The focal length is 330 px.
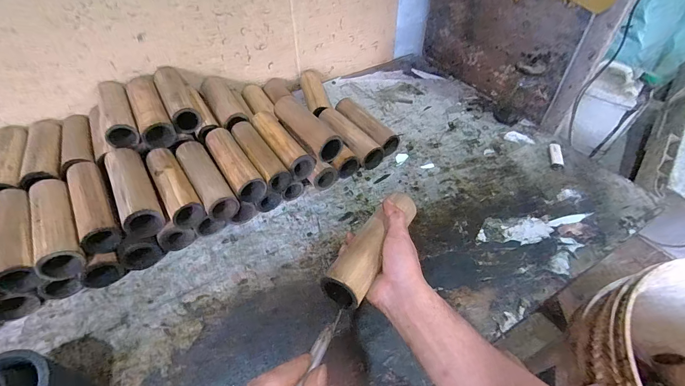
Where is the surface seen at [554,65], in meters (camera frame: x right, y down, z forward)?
(0.446, -0.268, 0.686)

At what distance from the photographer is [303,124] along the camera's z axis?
25.47 inches

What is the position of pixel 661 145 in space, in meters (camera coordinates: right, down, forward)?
(0.787, -0.116, 0.805)

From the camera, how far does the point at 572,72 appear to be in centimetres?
66.8

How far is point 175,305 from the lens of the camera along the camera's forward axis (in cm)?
48.5

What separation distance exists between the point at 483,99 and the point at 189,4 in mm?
712

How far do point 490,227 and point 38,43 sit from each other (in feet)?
2.838

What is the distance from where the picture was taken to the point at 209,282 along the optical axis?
0.509 metres

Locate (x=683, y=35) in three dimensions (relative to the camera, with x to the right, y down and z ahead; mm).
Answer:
(1130, -521, 1082)

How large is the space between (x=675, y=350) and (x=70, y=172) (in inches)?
45.91

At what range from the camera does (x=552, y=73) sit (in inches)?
27.19

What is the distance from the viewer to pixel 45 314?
0.481 metres

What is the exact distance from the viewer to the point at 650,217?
59.1 centimetres

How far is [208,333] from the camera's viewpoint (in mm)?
455

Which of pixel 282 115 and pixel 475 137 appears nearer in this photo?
pixel 282 115

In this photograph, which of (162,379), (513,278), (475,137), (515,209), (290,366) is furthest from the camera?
(475,137)

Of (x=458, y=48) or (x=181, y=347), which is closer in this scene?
(x=181, y=347)

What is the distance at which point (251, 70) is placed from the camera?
79.4 centimetres

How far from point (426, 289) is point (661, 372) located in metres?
0.670

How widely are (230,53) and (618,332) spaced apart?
86.6 cm

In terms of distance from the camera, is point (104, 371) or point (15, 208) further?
point (15, 208)

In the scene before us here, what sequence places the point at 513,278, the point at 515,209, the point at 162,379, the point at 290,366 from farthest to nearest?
the point at 515,209
the point at 513,278
the point at 162,379
the point at 290,366

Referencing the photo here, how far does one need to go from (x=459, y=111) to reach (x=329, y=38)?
0.385 m
